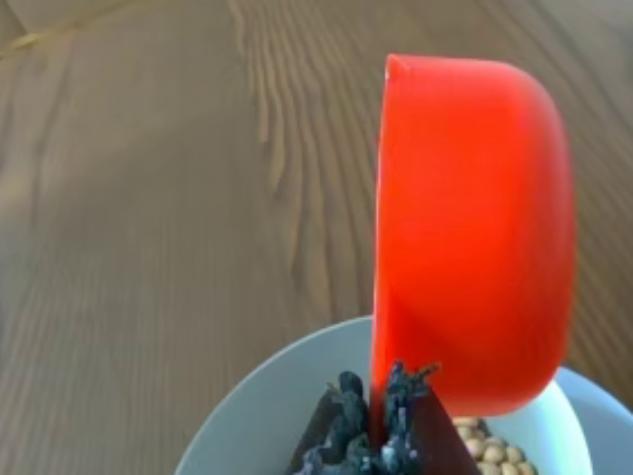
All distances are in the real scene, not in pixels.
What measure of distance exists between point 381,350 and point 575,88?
1.212 feet

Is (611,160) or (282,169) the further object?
(282,169)

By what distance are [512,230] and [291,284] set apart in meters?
0.297

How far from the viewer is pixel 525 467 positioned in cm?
22.3

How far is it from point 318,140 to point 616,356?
260 mm

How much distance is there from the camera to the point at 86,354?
42.0 centimetres

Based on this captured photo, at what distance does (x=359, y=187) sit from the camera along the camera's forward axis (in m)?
0.438

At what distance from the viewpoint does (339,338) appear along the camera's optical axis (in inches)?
9.55

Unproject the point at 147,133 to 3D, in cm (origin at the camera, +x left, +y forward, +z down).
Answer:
(13.6, 59.6, -8.4)

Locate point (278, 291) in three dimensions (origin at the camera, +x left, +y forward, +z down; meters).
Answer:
(0.020, 0.397, 0.028)

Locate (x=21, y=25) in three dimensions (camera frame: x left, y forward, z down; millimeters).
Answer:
(354, 880, -255)

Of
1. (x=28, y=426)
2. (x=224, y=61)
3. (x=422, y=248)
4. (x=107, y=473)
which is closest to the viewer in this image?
(x=422, y=248)

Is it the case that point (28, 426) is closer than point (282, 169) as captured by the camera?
Yes

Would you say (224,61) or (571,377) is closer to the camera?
(571,377)

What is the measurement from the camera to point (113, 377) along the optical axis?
39.8cm

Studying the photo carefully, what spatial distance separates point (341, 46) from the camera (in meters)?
0.588

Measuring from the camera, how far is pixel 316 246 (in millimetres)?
412

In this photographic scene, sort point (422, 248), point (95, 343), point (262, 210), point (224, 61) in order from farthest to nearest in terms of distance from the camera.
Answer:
1. point (224, 61)
2. point (262, 210)
3. point (95, 343)
4. point (422, 248)

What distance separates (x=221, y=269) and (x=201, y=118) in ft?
0.628

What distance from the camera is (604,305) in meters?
0.312

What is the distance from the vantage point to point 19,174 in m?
0.630

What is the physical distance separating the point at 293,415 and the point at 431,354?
15.0cm

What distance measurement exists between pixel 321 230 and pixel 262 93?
19.6 cm
